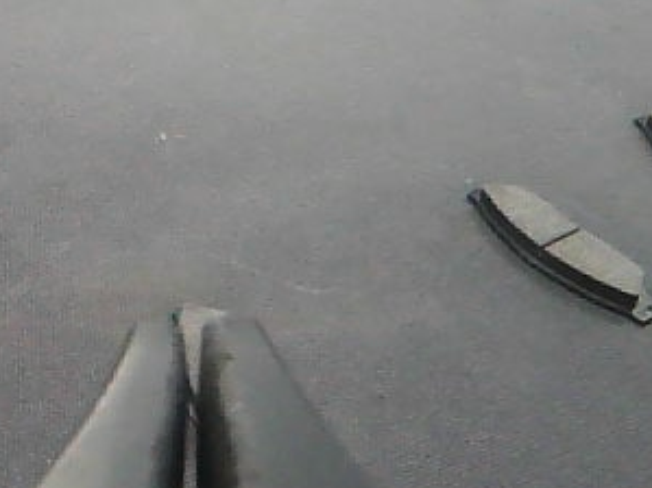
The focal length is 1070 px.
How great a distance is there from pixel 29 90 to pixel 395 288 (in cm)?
26.7

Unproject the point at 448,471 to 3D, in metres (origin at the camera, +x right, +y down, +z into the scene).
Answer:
(0.048, 0.092, 0.462)

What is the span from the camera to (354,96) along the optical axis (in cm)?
68.7

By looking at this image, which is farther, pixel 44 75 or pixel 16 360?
pixel 44 75

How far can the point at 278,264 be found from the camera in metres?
0.55

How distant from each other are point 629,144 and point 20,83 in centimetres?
37.7

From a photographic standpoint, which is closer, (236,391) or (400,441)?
(236,391)

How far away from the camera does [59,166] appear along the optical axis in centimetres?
58.9

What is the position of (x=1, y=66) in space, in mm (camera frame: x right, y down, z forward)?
(-208, -113, 665)

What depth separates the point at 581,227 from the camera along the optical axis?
0.59 meters

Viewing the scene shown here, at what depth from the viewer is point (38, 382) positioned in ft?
1.53

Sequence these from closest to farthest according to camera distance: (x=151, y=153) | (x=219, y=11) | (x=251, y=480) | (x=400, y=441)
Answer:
1. (x=251, y=480)
2. (x=400, y=441)
3. (x=151, y=153)
4. (x=219, y=11)

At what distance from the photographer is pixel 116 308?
1.667 feet

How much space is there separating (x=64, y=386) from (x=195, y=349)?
60mm

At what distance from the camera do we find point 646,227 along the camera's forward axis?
614mm

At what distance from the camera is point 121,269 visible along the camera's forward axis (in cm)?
52.9

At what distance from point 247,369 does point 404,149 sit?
0.54m

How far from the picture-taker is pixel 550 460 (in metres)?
0.47

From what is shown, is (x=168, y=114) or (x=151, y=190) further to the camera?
(x=168, y=114)

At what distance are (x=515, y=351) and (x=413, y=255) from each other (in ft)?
0.25

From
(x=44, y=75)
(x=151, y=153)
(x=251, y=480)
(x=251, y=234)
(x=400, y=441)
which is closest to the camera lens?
(x=251, y=480)

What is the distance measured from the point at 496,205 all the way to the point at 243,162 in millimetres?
141

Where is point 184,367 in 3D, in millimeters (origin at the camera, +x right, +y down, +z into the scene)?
(-15, 13, 114)
